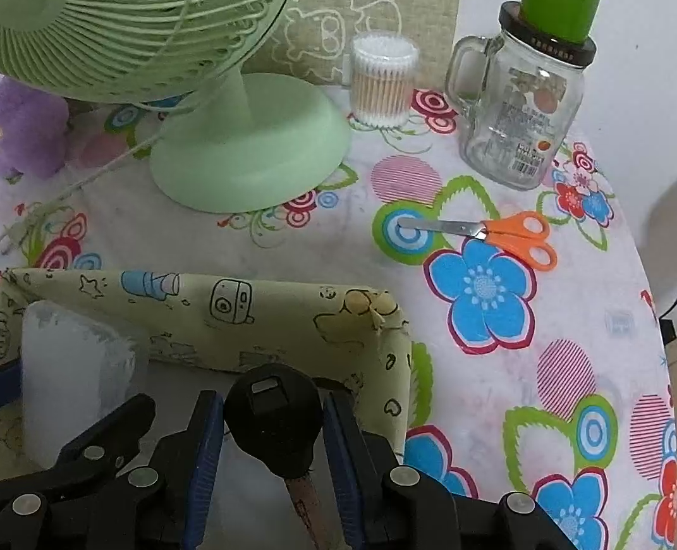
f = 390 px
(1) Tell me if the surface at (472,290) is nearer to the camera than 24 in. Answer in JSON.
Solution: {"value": true}
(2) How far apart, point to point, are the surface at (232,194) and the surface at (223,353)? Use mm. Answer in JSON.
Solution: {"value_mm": 147}
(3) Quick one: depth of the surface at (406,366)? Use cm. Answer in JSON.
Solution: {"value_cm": 12.9}
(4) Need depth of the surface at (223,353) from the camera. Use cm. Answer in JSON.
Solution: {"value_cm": 17.5}
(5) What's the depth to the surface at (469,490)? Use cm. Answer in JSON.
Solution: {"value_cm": 19.2}
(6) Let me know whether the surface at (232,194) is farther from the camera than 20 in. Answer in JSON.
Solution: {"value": false}
